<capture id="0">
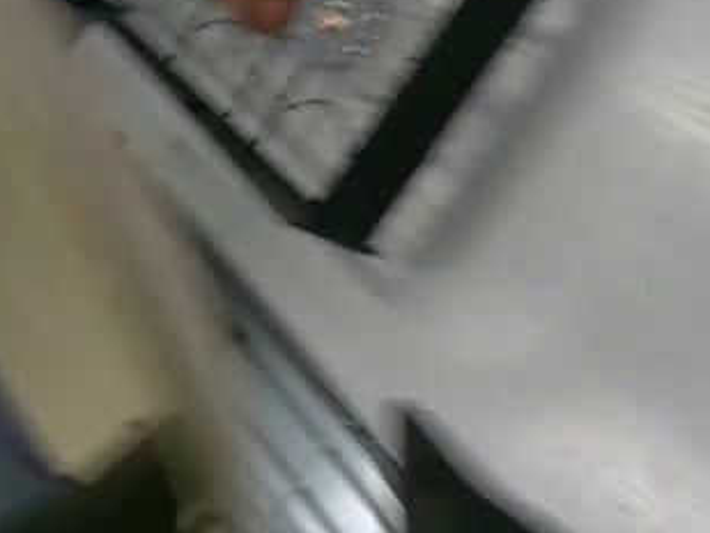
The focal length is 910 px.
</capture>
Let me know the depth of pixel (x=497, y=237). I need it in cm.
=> About 47 centimeters.
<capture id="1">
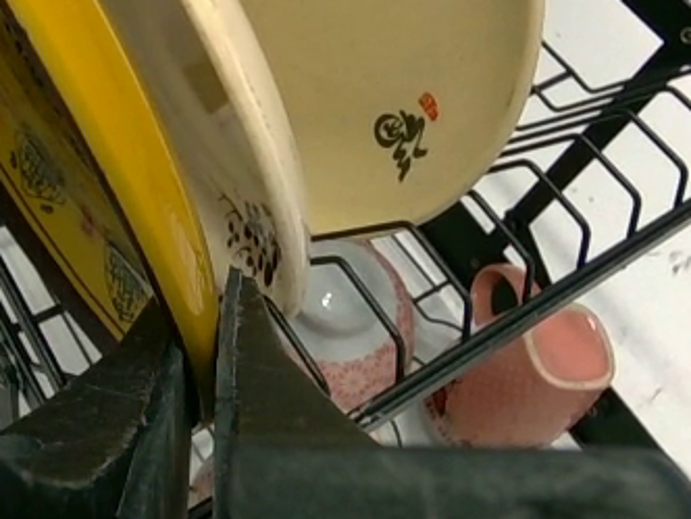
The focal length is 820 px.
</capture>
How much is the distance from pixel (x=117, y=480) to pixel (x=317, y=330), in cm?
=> About 33 centimeters.
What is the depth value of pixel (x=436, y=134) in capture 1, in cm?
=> About 22 centimeters.
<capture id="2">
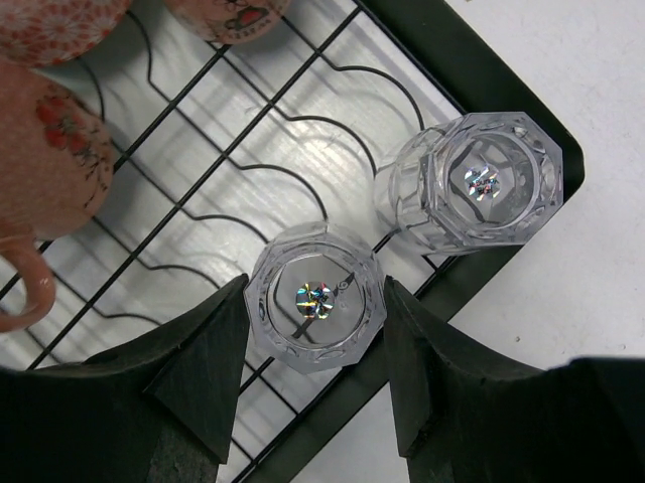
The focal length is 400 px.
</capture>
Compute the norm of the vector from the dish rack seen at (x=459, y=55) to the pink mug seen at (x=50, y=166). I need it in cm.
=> About 18 centimeters.
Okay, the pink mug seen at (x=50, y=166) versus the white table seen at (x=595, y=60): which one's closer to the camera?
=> The pink mug.
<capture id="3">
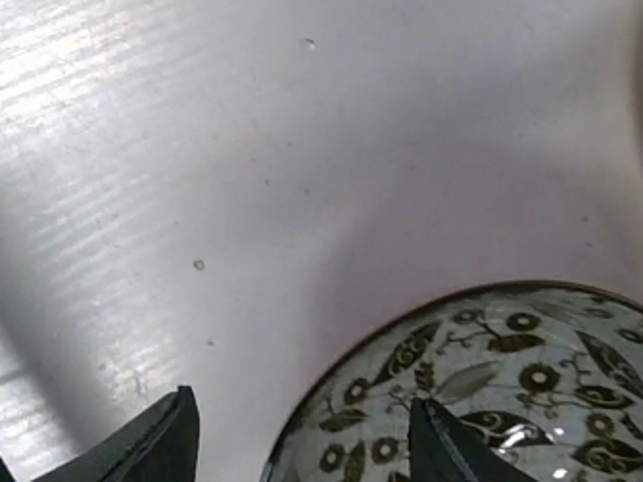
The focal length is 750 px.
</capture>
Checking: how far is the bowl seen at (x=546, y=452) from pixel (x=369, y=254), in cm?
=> About 8 centimeters.
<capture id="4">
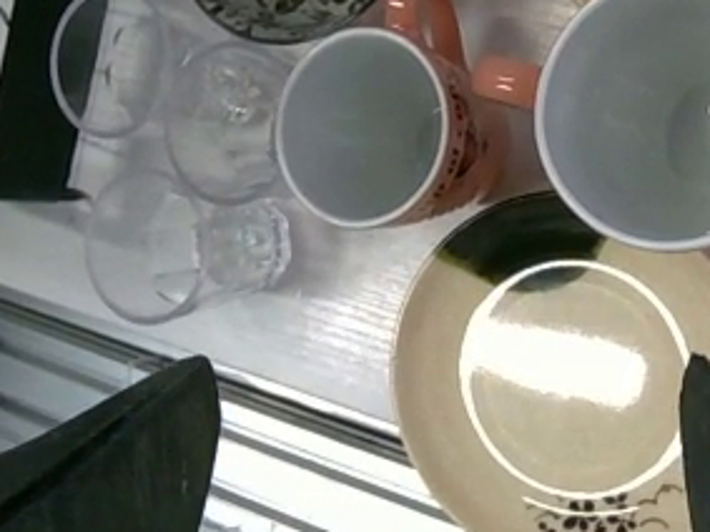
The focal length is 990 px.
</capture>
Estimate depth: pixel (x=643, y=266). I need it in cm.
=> About 38 centimeters.
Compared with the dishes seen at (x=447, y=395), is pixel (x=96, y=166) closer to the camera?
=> No.
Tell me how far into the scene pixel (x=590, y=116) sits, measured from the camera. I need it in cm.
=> About 32 centimeters.
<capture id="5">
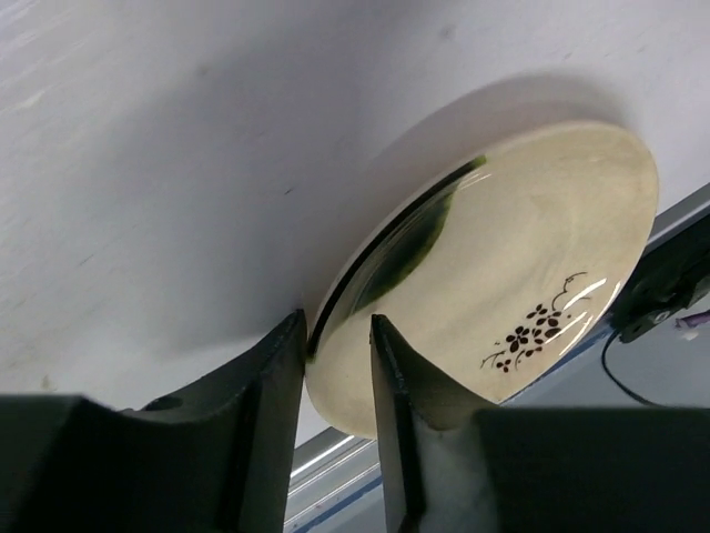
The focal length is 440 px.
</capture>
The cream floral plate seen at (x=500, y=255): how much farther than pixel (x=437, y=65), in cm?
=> About 6 centimeters.
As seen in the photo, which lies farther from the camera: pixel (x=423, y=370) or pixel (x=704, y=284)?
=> Pixel (x=704, y=284).
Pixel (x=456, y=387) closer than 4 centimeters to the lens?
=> No.
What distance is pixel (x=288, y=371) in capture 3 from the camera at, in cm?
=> About 22 centimeters.
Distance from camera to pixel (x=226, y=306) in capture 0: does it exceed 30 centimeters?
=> Yes.
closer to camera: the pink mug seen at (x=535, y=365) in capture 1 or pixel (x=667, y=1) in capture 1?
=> Pixel (x=667, y=1) in capture 1.
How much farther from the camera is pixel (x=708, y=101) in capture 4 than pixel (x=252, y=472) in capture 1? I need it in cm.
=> 33 centimeters.
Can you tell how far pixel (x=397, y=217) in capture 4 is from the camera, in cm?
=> About 34 centimeters.
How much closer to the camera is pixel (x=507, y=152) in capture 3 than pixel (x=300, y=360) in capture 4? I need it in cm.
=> 26 centimeters.
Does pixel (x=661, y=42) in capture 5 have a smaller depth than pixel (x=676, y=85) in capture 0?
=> Yes.
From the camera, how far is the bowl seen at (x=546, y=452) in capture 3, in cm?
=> About 22 centimeters.
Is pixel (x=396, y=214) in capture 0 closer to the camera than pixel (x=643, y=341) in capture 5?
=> No.
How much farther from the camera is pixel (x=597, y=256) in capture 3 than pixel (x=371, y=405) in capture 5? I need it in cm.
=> 3 centimeters.
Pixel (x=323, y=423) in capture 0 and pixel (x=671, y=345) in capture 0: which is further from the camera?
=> Pixel (x=323, y=423) in capture 0.
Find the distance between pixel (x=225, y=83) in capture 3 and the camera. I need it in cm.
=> About 20 centimeters.
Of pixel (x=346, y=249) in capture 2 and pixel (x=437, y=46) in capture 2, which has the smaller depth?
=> Pixel (x=346, y=249) in capture 2.
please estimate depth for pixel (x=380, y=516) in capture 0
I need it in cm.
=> About 9 centimeters.
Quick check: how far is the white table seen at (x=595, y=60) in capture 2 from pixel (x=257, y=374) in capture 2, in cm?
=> About 27 centimeters.
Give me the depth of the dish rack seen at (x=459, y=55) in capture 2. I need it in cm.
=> About 17 centimeters.
